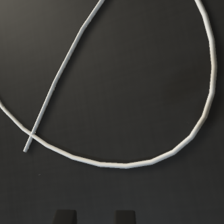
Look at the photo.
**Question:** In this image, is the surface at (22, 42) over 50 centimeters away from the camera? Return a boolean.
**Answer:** False

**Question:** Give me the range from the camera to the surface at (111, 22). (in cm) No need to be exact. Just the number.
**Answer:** 21

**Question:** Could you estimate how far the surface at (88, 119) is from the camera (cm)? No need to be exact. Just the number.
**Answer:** 21

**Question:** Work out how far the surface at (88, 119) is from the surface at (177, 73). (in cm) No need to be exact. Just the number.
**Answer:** 8

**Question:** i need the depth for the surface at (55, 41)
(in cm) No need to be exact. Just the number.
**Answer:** 23

